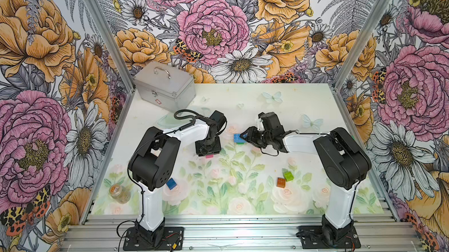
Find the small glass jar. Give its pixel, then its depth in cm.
(122, 194), 80.8 cm
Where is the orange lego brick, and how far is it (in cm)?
(281, 183), 86.9 cm
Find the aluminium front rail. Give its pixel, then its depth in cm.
(80, 236), 82.8 cm
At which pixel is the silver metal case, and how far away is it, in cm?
(164, 86), 102.8 cm
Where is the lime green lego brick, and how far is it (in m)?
(288, 175), 0.890 m
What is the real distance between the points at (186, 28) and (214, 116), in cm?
45.9
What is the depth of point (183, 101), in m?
1.040
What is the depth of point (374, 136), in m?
0.977
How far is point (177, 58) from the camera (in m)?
1.138
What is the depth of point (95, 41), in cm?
93.9
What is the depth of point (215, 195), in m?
0.854
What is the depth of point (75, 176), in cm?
81.3
